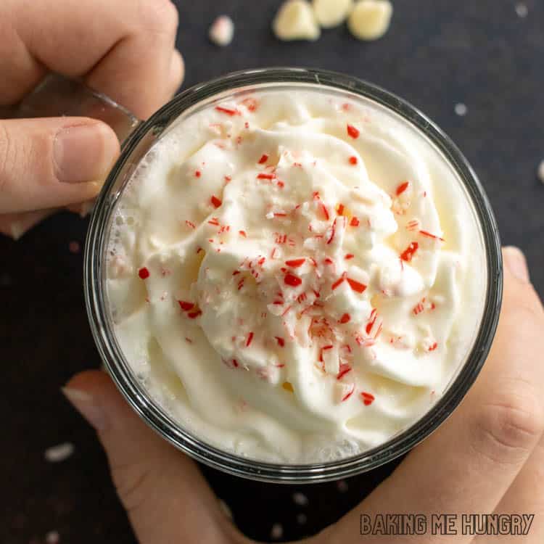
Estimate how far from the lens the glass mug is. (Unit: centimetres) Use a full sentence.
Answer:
The distance from the camera to the glass mug comes out to 18.5 cm.
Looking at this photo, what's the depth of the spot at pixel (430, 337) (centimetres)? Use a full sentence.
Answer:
The spot at pixel (430, 337) lies at roughly 17.5 cm from the camera.
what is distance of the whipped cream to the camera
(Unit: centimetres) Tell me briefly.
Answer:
The whipped cream sits 16.2 cm from the camera.
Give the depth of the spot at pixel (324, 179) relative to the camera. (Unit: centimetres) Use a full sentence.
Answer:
The spot at pixel (324, 179) is at a depth of 16.8 cm.
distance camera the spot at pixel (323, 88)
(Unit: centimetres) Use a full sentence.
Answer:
The spot at pixel (323, 88) lies at roughly 18.9 cm from the camera.
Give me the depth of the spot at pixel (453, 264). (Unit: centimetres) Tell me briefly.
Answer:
The depth of the spot at pixel (453, 264) is 17.6 cm.
